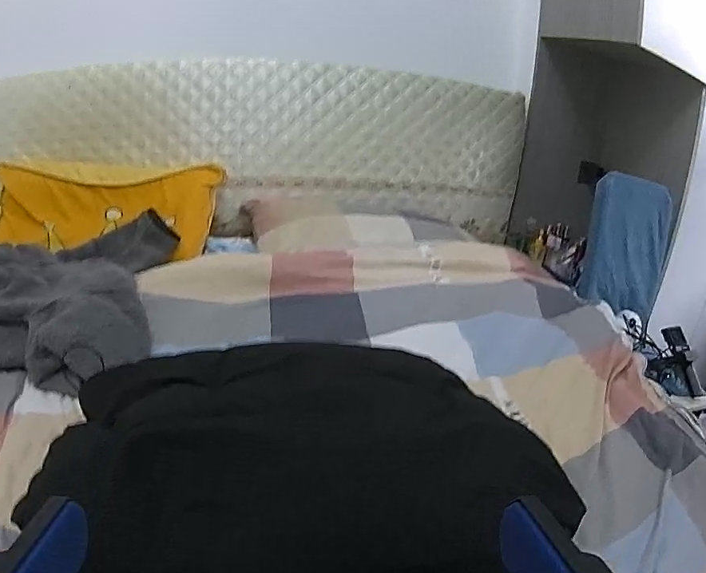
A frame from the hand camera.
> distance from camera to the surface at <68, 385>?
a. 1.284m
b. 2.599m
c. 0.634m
c
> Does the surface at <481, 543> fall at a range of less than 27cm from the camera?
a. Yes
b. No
b
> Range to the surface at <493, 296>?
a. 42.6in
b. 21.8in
a
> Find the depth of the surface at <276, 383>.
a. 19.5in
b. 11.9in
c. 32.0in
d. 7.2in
a
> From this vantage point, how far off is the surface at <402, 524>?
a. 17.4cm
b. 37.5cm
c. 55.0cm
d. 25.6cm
b
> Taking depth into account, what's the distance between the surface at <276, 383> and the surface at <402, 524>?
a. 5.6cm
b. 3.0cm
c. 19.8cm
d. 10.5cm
c
